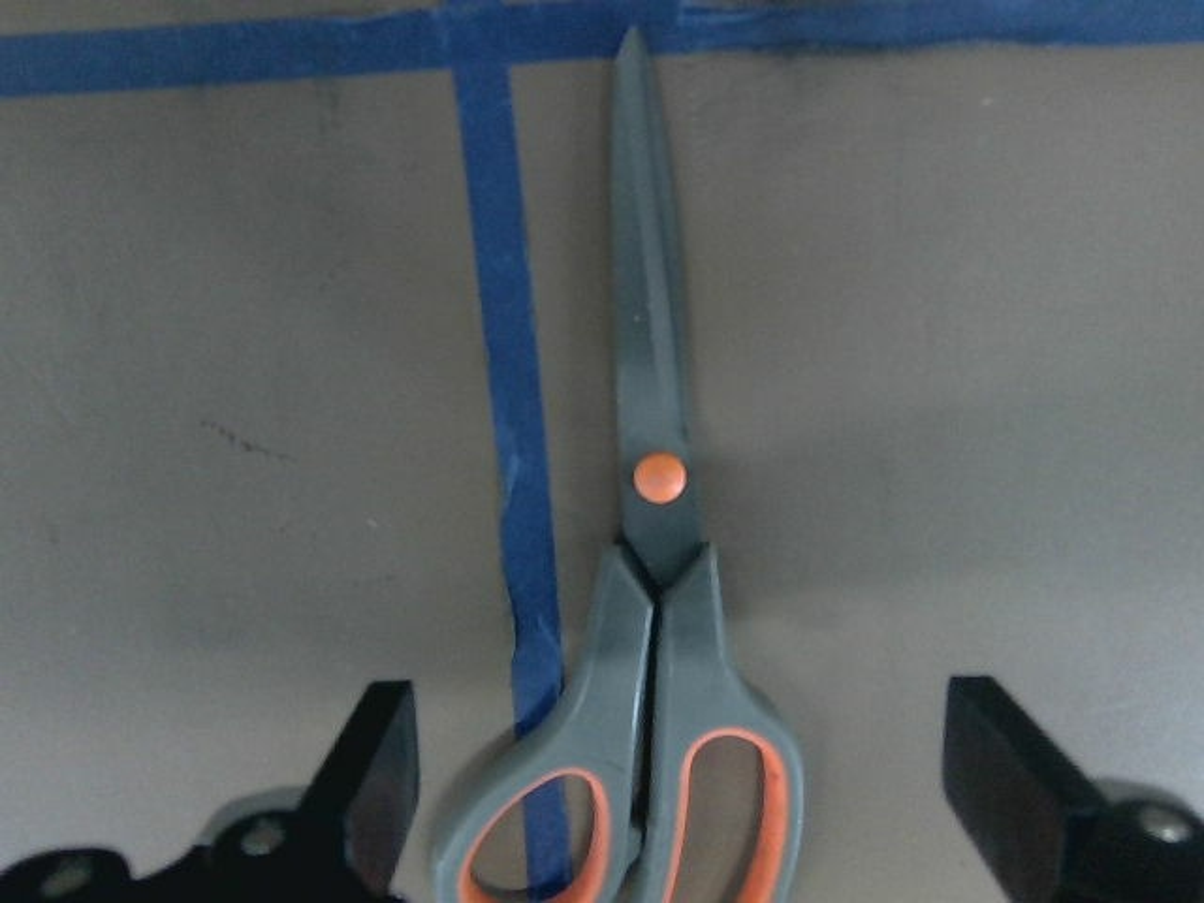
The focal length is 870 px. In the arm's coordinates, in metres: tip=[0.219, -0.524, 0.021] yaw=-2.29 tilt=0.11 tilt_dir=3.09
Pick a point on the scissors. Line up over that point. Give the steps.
Scissors: at (653, 644)
Spot straight below the gripper: (660, 712)
Error right in the image ≈ 0.000 m
Error up in the image ≈ 0.014 m
Image right, in the arm's axes = (cos(yaw), sin(yaw)) = (cos(-2.29), sin(-2.29)) = (-0.659, -0.752)
Image up, in the arm's axes = (-sin(yaw), cos(yaw)) = (0.752, -0.659)
Move = error right × image right + error up × image up = 0.000 × (-0.659, -0.752) + 0.014 × (0.752, -0.659) = (0.011, -0.009) m
Goal = tip + move = (0.219, -0.524) + (0.011, -0.009) = (0.230, -0.533) m
Length of the move = √(0.011² + (-0.009)²) = 0.014 m
Lined up before moving (within 0.02 m)? 0.014 < 0.02, so yes
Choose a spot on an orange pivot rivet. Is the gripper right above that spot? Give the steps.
Orange pivot rivet: at (659, 480)
Spot straight below the gripper: (660, 712)
Error right in the image ≈ -0.001 m
Error up in the image ≈ 0.050 m
Image right, in the arm's axes = (cos(yaw), sin(yaw)) = (cos(-2.29), sin(-2.29)) = (-0.659, -0.752)
Image up, in the arm's axes = (-sin(yaw), cos(yaw)) = (0.752, -0.659)
Move = error right × image right + error up × image up = -0.001 × (-0.659, -0.752) + 0.050 × (0.752, -0.659) = (0.038, -0.032) m
Goal = tip + move = (0.219, -0.524) + (0.038, -0.032) = (0.257, -0.556) m
Length of the move = √(0.038² + (-0.032)²) = 0.050 m
Lined up (within 0.02 m)? 0.050 ≥ 0.02, so no
